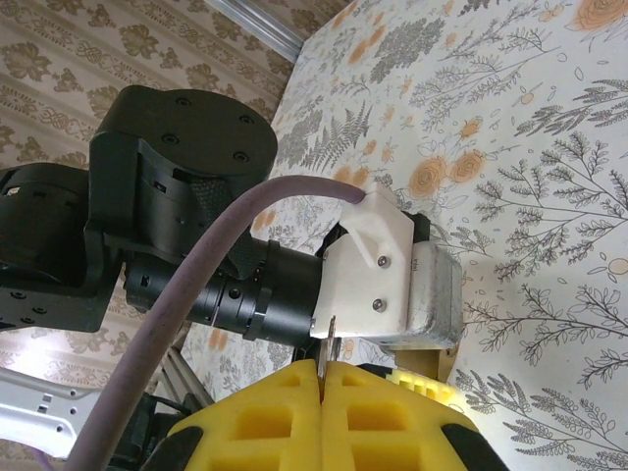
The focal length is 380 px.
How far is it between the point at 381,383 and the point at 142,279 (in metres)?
0.155

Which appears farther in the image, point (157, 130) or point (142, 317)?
point (142, 317)

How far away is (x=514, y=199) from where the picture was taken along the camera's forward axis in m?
0.262

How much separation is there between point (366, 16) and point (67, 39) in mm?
541

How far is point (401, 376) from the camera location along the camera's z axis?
0.212m

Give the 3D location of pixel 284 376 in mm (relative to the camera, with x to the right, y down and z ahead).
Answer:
(-7, 30, 82)

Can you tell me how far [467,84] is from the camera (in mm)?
346

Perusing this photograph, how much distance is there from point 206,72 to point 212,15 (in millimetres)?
124

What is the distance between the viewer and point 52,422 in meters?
0.377

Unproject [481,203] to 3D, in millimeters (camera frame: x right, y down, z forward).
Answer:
(122, -23, 283)

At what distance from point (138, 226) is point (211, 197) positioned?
4.8 centimetres

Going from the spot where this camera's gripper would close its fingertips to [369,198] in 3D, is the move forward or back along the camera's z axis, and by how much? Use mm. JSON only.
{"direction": "forward", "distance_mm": 72}

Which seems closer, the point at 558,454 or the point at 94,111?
the point at 558,454

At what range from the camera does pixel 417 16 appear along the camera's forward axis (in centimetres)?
47.2

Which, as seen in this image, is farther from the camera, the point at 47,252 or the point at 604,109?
the point at 604,109

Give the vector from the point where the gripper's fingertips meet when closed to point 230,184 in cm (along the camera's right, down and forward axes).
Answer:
(-3.4, -5.5, 5.3)

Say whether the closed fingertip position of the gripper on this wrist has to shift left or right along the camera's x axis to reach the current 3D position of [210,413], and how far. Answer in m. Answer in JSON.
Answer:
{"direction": "left", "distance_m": 0.020}

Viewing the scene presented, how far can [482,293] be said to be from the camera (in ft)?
0.834

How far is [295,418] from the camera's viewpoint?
0.221 ft

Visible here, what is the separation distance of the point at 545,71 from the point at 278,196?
0.864ft

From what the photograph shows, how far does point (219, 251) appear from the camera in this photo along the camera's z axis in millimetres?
99

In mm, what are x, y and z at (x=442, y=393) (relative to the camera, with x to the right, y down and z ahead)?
(76, 96, 231)

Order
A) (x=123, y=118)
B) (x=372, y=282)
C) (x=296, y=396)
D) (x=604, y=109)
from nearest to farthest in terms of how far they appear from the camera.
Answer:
(x=296, y=396), (x=123, y=118), (x=372, y=282), (x=604, y=109)

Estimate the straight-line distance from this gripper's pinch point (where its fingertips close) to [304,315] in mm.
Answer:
114

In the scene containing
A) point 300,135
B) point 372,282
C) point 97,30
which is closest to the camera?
point 372,282

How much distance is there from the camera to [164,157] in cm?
13.8
